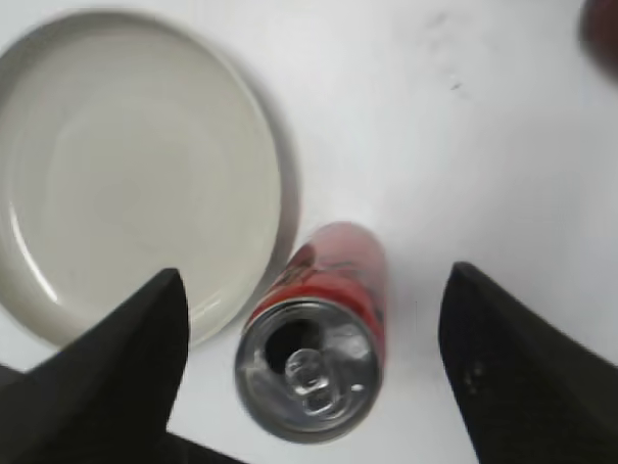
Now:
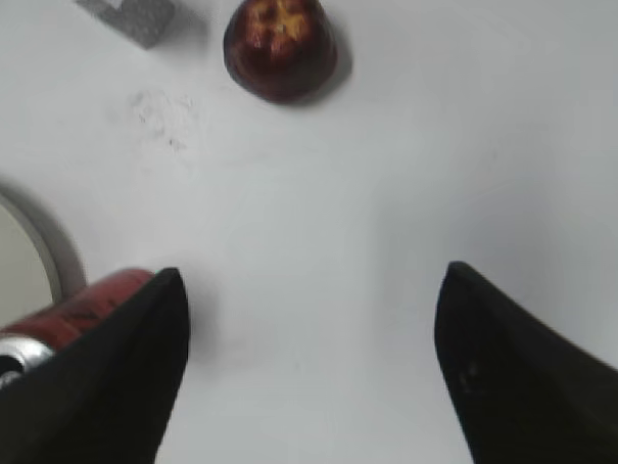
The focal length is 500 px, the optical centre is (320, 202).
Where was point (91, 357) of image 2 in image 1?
on the gripper
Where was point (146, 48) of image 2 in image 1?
out of view
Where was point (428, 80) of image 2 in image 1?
out of view
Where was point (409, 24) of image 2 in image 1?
out of view
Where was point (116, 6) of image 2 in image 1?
out of view
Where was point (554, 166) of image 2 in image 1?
out of view
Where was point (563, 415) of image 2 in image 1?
on the gripper
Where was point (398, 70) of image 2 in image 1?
out of view
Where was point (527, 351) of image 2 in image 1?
on the gripper
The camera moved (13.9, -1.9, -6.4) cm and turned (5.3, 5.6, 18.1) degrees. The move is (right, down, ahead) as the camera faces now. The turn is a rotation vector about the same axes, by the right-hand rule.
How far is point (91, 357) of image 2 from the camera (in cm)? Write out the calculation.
Match in image 1: it moves with the camera, so can't triangulate
Depth by eye ≈ 8.1 cm
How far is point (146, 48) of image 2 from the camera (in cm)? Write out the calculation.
Match in image 1: out of view, so can't triangulate
Depth by eye ≈ 35.6 cm
